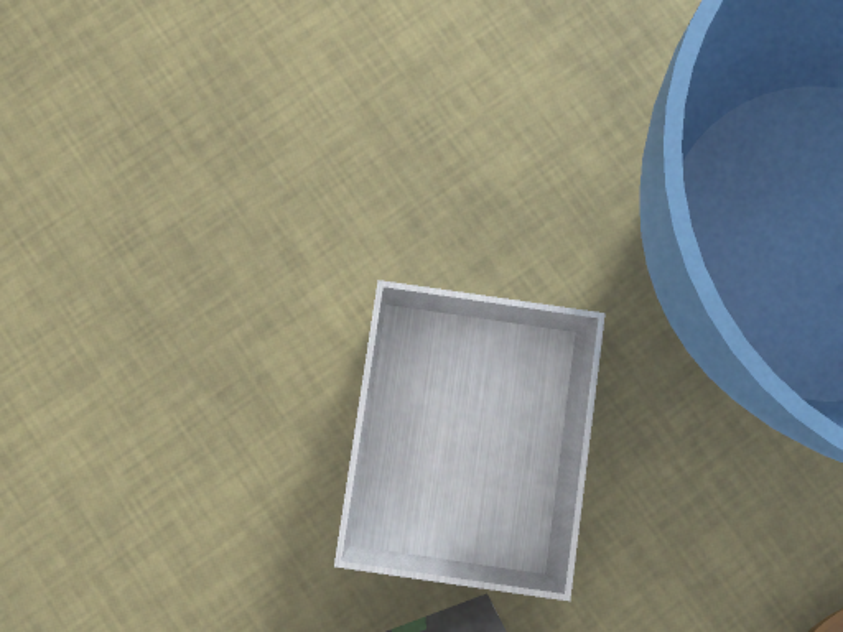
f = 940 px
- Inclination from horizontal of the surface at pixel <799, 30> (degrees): 73 deg
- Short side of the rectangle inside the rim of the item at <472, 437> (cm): 6.7cm
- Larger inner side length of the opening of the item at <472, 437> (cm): 8.3cm
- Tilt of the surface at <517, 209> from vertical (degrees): 90 deg
